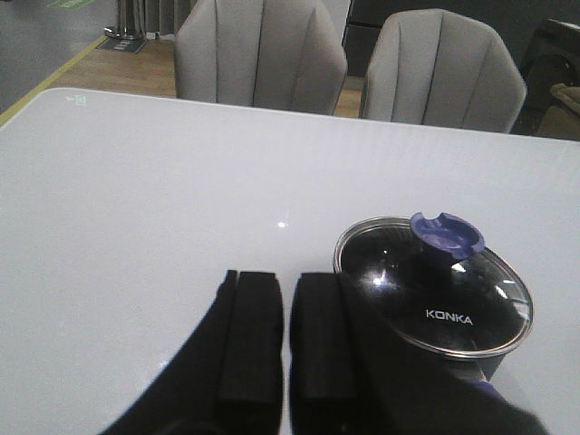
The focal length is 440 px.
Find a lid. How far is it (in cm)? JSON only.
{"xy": [451, 298], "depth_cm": 35.8}
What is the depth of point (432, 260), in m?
0.367
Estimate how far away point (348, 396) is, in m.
0.080
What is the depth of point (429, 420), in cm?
6.5
